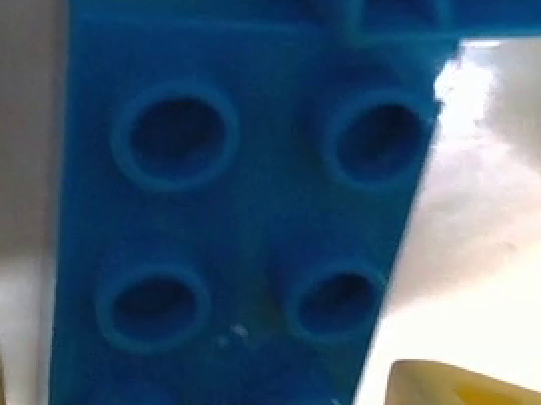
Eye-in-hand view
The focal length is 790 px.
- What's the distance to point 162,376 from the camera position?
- 74 millimetres
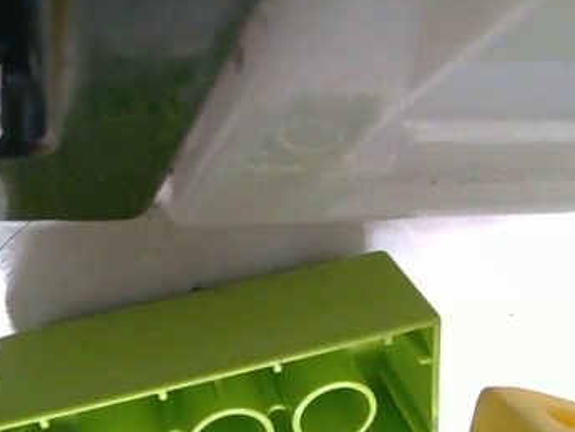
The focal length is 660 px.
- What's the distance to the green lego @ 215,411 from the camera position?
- 94 millimetres
